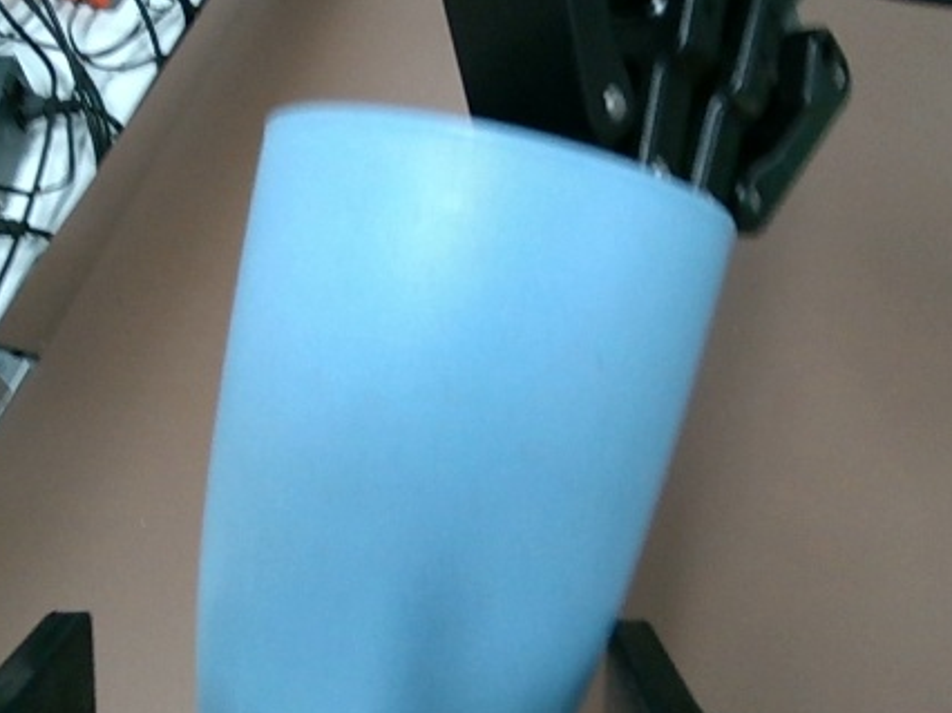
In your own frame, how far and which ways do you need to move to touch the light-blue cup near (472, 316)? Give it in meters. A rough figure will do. right: 0.02m, up: 0.07m, back: 0.05m
